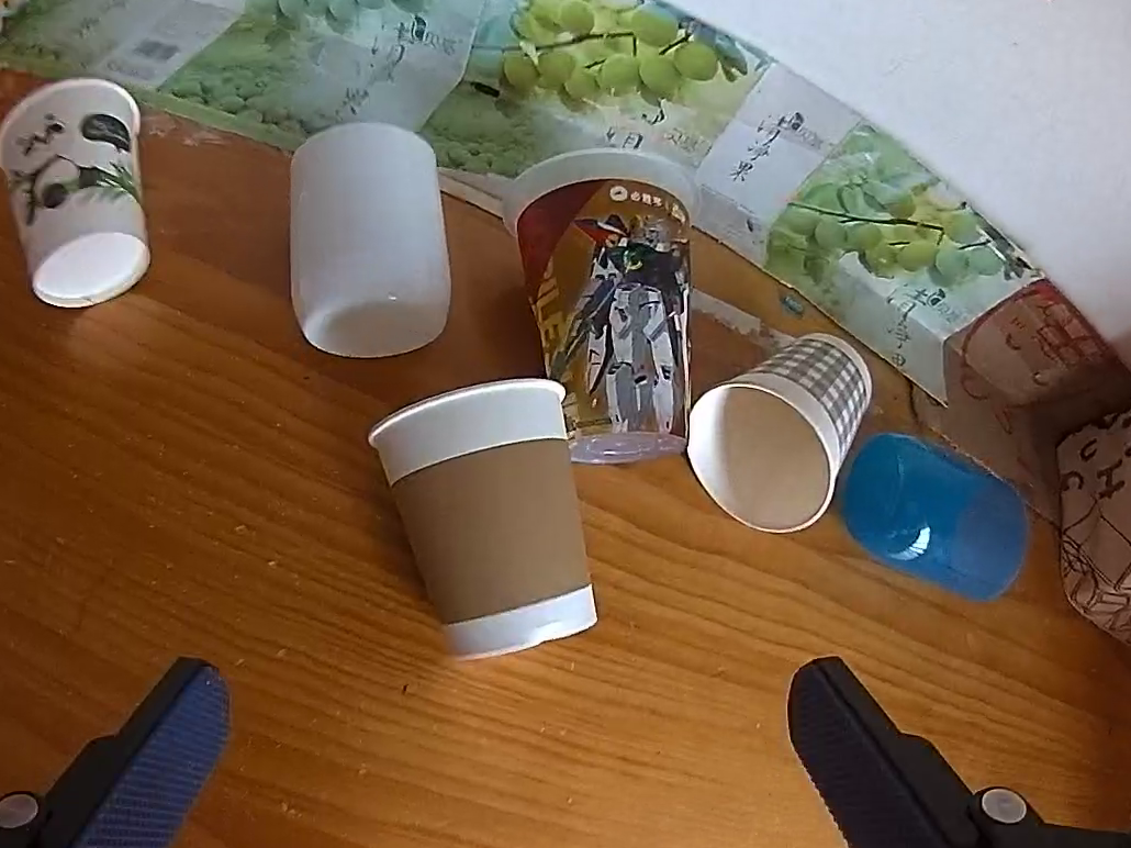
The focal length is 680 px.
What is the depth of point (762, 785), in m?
0.262
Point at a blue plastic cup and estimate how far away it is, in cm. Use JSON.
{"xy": [936, 517], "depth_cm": 28.2}
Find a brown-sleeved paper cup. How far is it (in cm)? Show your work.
Pixel: (489, 517)
Edges: (459, 389), (523, 648)
Apparent size = sqrt((523 - 459)**2 + (648 - 389)**2) = 267 px
Actual size ~ 8.4 cm
Depth = focal length * actual size / apparent size = 680 * 8.4 / 267 = 21.4 cm
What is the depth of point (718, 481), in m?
0.304
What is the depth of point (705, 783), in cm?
25.7
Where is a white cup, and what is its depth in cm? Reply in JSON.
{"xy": [368, 241], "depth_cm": 24.3}
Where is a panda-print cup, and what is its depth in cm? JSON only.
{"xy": [74, 193], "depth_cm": 21.2}
